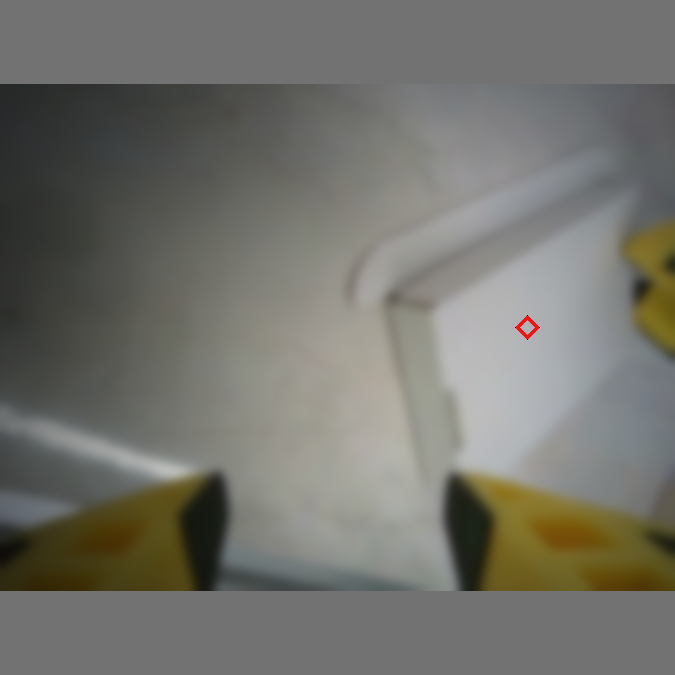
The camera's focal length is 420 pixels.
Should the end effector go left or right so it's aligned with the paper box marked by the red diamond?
Right
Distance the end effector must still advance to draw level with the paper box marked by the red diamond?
14.4 centimetres
